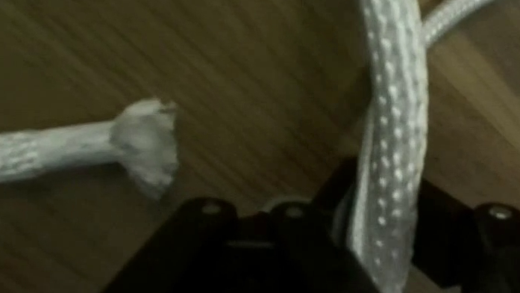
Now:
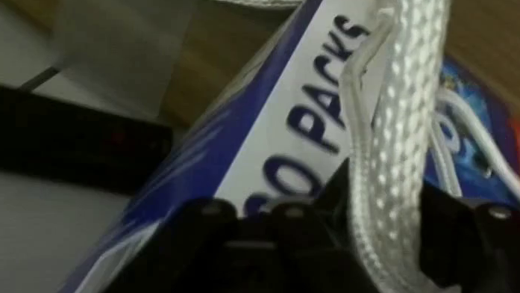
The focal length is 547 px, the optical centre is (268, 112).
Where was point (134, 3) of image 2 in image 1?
out of view
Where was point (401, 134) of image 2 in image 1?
moved
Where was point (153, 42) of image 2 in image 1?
out of view
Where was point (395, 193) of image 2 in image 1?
moved
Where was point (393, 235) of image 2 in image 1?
moved
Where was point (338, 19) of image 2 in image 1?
out of view
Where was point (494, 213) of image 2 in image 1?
on the gripper
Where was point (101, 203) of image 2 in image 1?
out of view
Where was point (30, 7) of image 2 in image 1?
out of view
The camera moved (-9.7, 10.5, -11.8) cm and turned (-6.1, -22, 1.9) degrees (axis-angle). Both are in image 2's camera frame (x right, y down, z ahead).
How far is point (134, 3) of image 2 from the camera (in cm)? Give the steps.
In image 1: out of view, so can't triangulate
Depth by eye ~ 37.5 cm
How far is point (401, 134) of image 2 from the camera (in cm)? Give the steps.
In image 1: it moved, so can't triangulate
Depth by eye ~ 13.9 cm
